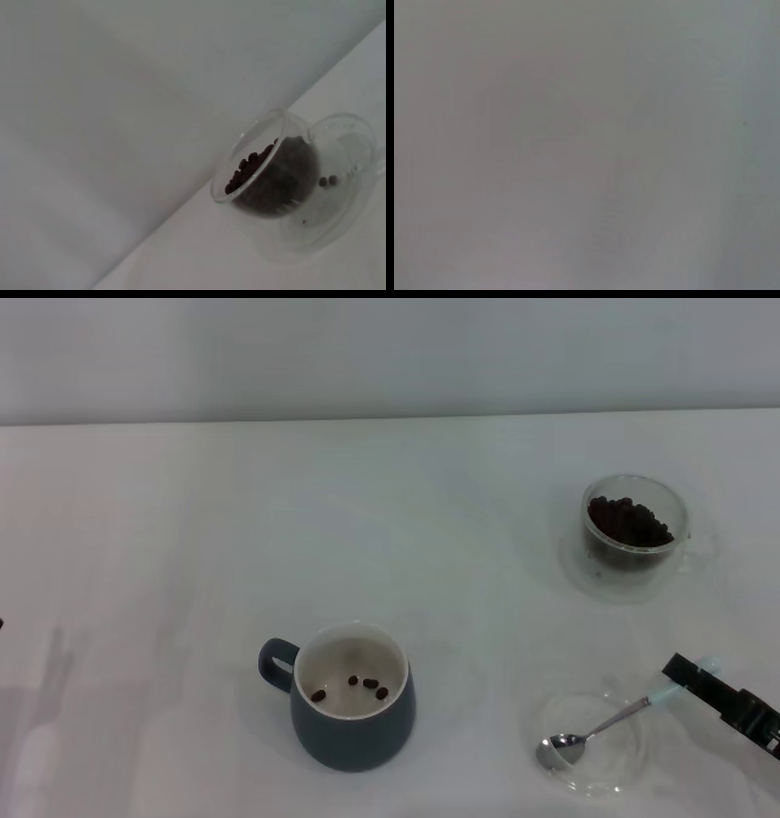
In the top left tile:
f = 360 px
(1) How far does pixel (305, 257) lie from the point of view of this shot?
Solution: Looks like 29.7 cm.
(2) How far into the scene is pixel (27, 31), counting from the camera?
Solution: I'd estimate 47.8 cm.
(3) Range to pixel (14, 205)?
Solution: It's 64.1 cm away.
